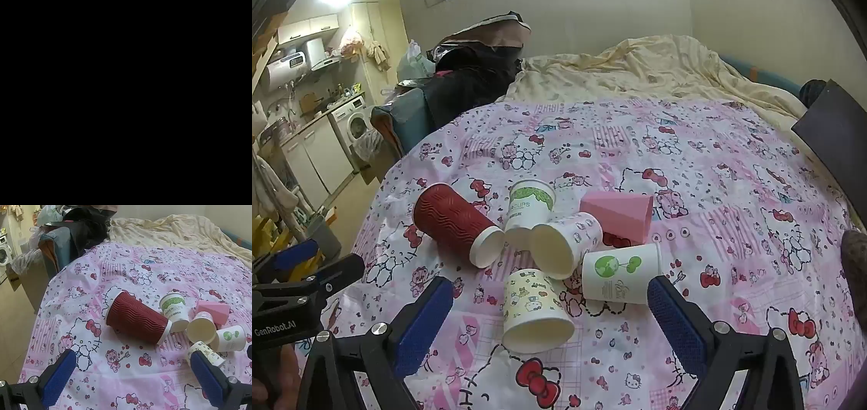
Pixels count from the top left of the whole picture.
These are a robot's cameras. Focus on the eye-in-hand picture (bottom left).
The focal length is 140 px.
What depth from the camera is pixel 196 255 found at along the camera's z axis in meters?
0.729

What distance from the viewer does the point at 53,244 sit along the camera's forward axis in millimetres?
383

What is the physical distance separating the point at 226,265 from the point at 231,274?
0.142 m

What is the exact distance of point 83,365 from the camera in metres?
0.235

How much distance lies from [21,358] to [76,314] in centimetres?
88.1

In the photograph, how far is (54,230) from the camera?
0.423 meters

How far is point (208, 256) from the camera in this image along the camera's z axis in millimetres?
749

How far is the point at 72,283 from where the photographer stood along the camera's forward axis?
42.3 cm

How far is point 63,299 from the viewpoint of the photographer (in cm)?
37.9

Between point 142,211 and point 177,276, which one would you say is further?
point 142,211

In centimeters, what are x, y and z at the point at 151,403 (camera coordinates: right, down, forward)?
(4.3, 17.1, 19.3)

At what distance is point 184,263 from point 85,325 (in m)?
0.547

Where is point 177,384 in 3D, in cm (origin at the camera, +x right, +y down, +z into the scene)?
(10.1, 15.2, 22.0)

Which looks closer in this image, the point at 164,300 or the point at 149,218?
the point at 164,300

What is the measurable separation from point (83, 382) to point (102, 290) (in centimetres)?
28.6

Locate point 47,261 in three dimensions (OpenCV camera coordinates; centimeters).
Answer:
(-29.5, -17.4, 42.3)

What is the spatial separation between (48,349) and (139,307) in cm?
23.1

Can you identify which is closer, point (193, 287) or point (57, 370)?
point (57, 370)

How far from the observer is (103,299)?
0.388 m

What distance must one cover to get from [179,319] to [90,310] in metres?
0.223

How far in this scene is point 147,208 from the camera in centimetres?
125.0

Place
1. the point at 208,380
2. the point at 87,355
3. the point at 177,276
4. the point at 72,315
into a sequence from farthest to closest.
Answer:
1. the point at 177,276
2. the point at 72,315
3. the point at 87,355
4. the point at 208,380

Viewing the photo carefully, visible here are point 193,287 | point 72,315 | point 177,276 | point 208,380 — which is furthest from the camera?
point 177,276
